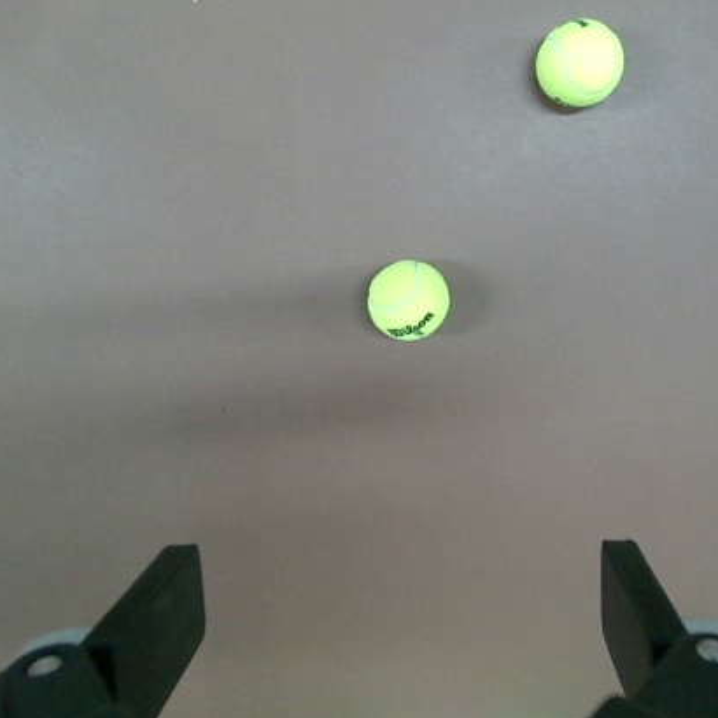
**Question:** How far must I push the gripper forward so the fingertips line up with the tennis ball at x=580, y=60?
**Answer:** 0.378 m

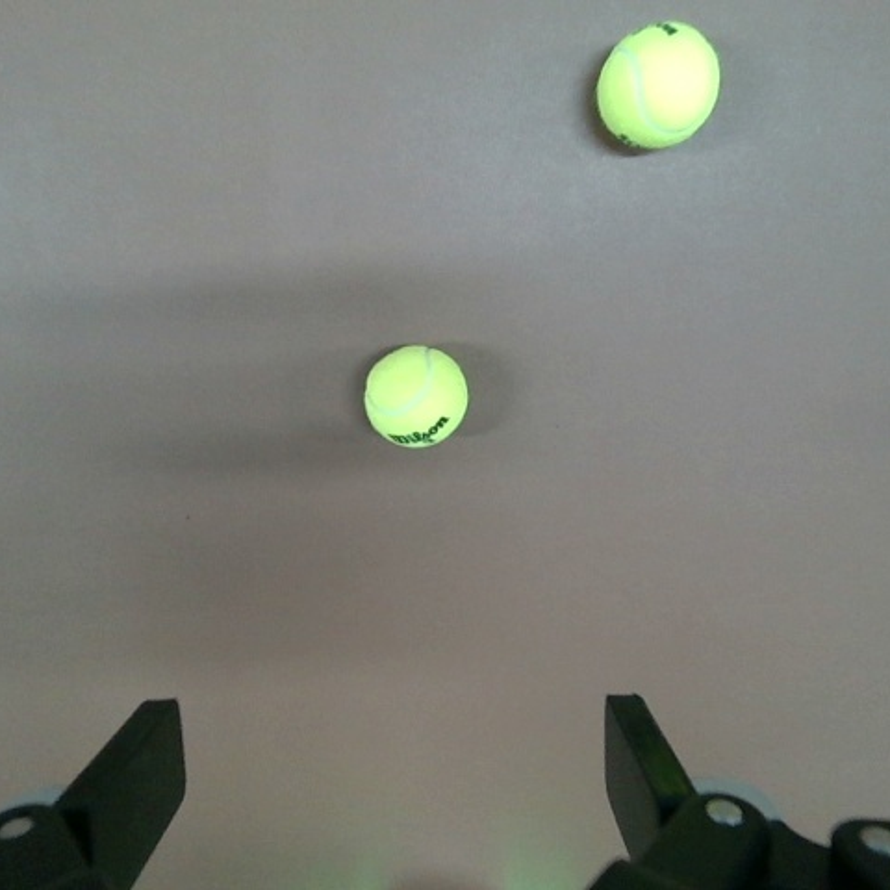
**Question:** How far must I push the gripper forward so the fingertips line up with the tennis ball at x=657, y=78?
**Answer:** 0.259 m

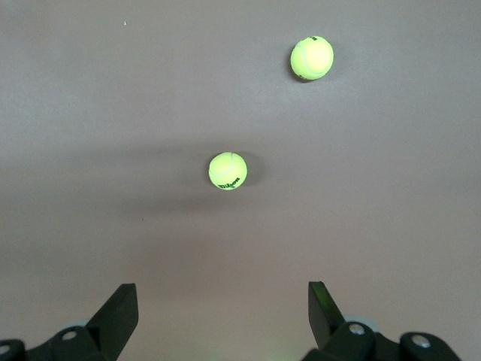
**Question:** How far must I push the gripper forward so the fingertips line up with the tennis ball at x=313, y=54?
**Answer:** 0.315 m

